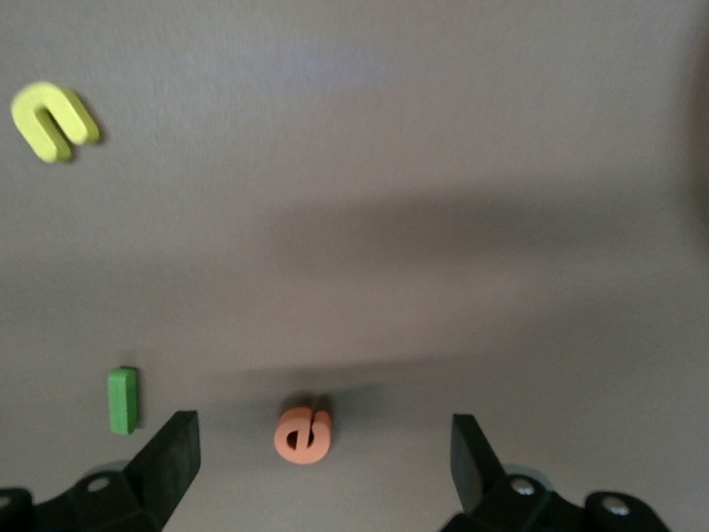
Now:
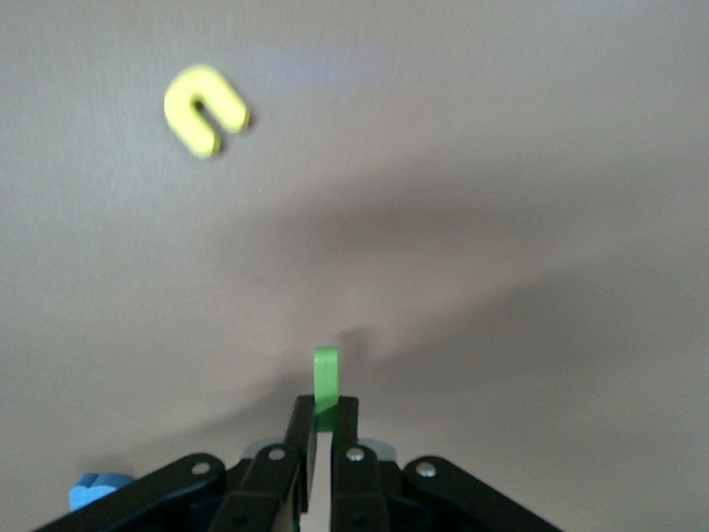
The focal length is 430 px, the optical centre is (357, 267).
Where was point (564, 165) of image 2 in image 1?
[395, 229]
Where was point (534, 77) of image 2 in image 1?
[374, 141]
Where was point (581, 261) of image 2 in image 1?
[403, 320]
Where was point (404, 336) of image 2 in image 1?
[228, 356]
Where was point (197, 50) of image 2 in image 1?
[54, 62]
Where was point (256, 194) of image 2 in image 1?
[101, 203]
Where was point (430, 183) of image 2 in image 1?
[263, 222]
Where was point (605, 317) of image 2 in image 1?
[422, 376]
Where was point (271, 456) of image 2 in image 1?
on the gripper
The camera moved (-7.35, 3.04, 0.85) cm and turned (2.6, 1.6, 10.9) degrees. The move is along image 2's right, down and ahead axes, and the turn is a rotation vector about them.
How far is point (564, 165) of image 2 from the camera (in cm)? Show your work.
In image 1: (395, 229)
Lens distortion: small
Corrected for the turn = (395, 229) rotated by (-2.6, -1.6, -10.9) degrees = (377, 243)
Disparity in x = 377 - 564 = -187 px
Pixels from centre = 377 - 357 = 20 px
Depth = (focal length * move right - pixels from centre * move ahead) / disparity = (430 * (-7.35) - 20 * 0.85) / (-187) = (-3160.5 - 17) / (-187) = -3177.5 / (-187) = 17.0 cm
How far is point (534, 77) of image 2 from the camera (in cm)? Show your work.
In image 1: (374, 141)
Lens distortion: small
Corrected for the turn = (374, 141) rotated by (-2.6, -1.6, -10.9) degrees = (340, 162)
Disparity in x = 340 - 534 = -194 px
Pixels from centre = 340 - 357 = -17 px
Depth = (focal length * move right - pixels from centre * move ahead) / disparity = (430 * (-7.35) - (-17) * 0.85) / (-194) = (-3160.5 - (-14.45)) / (-194) = -3146.05 / (-194) = 16.2 cm
